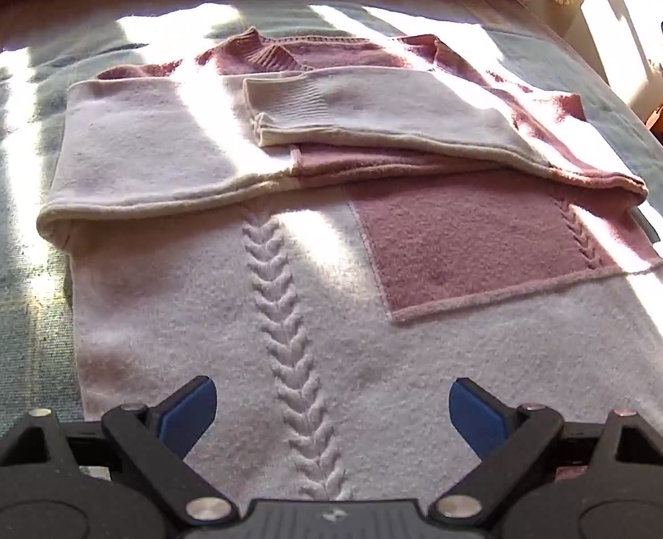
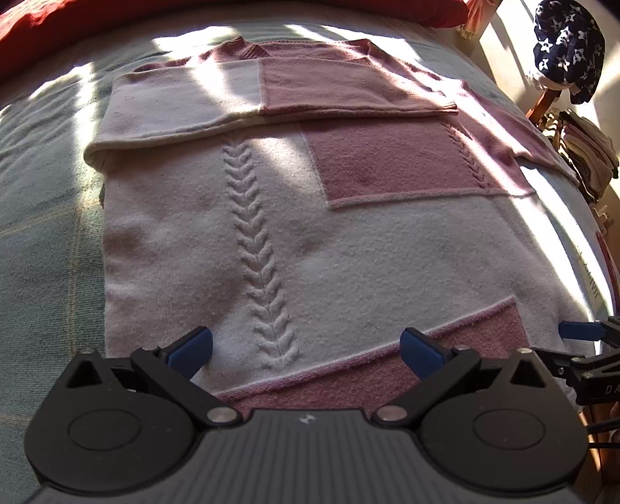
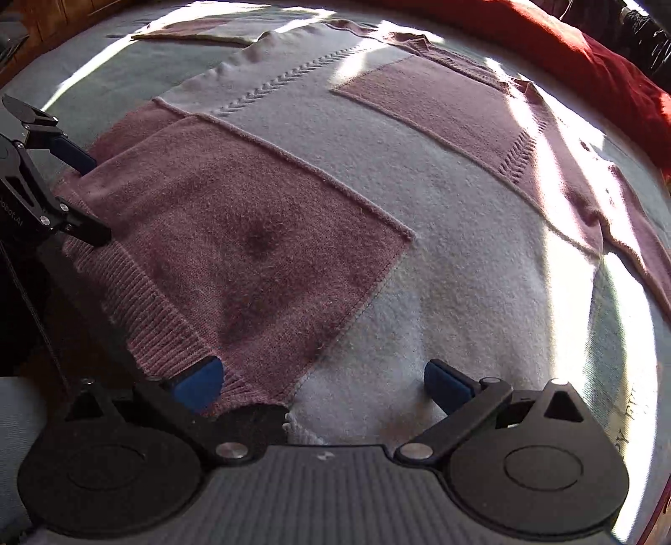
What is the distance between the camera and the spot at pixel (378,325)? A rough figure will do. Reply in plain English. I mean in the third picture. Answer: It's about 160 mm away.
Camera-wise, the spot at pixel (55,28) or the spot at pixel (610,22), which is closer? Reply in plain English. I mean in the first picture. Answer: the spot at pixel (55,28)
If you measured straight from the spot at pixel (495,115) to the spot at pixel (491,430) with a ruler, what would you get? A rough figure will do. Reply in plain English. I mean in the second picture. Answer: About 484 mm, straight-line.
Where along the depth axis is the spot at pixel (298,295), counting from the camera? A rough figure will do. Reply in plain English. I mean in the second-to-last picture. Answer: Estimated at 164 mm.
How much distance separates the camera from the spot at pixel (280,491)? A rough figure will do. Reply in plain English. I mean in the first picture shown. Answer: 159 mm from the camera.
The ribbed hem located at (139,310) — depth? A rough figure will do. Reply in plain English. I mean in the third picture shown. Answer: It's about 161 mm away.
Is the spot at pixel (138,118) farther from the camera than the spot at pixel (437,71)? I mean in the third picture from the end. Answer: no
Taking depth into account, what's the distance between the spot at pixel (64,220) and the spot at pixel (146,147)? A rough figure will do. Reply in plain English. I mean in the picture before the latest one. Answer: I'd say 85 mm.
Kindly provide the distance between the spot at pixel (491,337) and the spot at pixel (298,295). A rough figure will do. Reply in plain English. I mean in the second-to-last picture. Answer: The distance is about 145 mm.
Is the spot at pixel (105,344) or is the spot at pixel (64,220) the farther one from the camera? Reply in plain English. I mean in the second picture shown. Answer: the spot at pixel (64,220)
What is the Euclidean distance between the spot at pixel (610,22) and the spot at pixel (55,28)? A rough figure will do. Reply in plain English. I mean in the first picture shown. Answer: roughly 1867 mm
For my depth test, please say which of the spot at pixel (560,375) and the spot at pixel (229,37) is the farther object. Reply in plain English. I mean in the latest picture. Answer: The spot at pixel (229,37) lies farther out.
